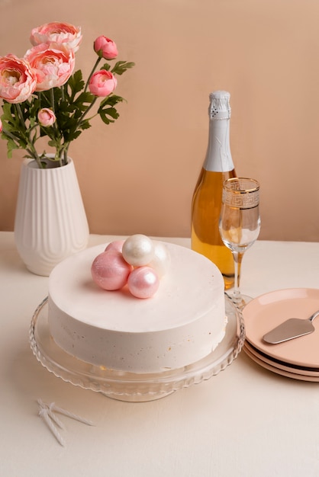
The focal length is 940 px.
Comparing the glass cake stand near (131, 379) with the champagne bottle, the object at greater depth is the champagne bottle.
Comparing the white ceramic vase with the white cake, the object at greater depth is the white ceramic vase.
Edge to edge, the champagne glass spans 0.06m.
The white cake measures 0.22m across.
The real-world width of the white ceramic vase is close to 0.11m.
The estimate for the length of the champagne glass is 0.19m.
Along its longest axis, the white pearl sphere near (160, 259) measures 0.05m.
